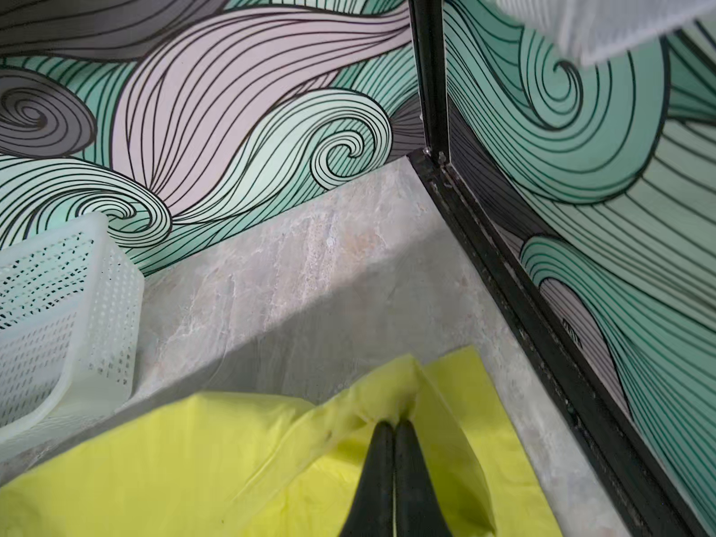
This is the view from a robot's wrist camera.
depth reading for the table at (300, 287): 41.9 centimeters
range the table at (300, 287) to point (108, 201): 28.8 centimeters
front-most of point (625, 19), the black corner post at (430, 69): Point (625, 19)
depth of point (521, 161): 30.2 centimeters
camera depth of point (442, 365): 31.4 centimeters
